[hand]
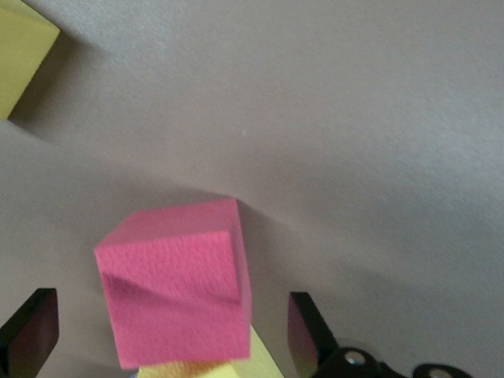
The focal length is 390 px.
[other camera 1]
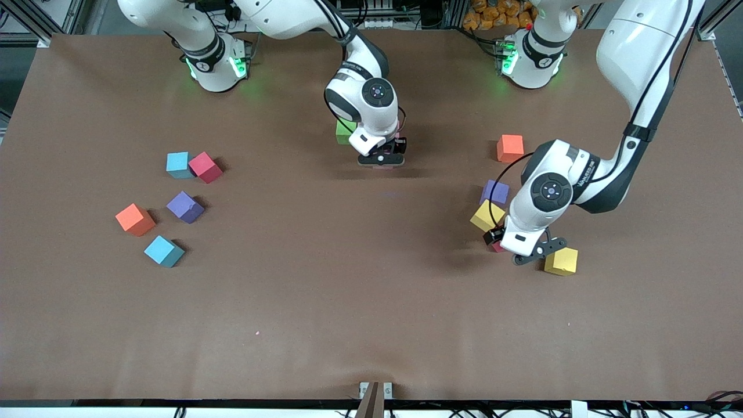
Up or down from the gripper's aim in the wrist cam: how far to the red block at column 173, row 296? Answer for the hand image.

0.004 m up

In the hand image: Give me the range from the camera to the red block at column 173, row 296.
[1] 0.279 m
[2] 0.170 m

2

